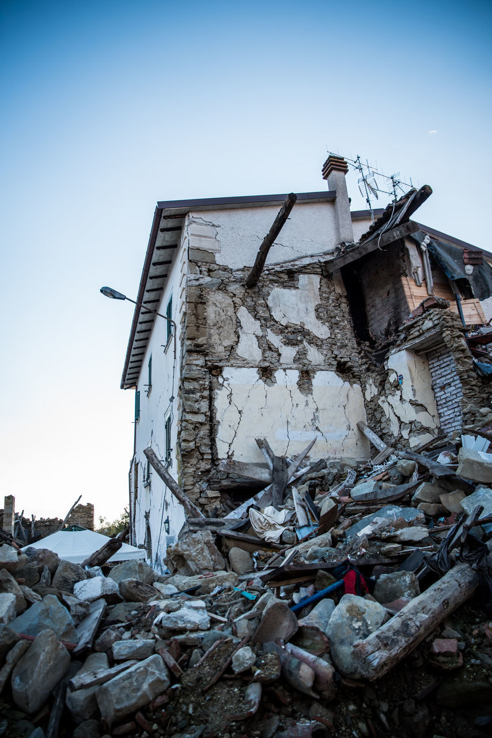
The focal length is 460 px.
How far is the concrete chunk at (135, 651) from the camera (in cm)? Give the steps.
Endpoints: (111, 650), (154, 648)
Physical size ≈ 31.4 cm
Size in the image = √((154 - 111)² + (650 - 648)²) = 43 px
Distance from the camera = focal length × physical size / size in the image = 460 × 31.4 / 43 = 335.9 cm
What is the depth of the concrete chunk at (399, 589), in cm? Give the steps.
Endpoints: (372, 594), (419, 586)
Physical size ≈ 38.6 cm
Size in the image = √((419 - 372)² + (594 - 586)²) = 48 px
Distance from the camera = focal length × physical size / size in the image = 460 × 38.6 / 48 = 369.9 cm
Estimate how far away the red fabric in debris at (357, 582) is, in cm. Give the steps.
Endpoints: (354, 569), (354, 594)
Physical size ≈ 21.7 cm
Size in the image = 594 - 569 = 25 px
Distance from the camera = focal length × physical size / size in the image = 460 × 21.7 / 25 = 399.3 cm
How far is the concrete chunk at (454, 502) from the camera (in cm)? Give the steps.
Endpoints: (439, 497), (465, 497)
Physical size ≈ 29.7 cm
Size in the image = 465 - 439 = 26 px
Distance from the camera = focal length × physical size / size in the image = 460 × 29.7 / 26 = 525.5 cm
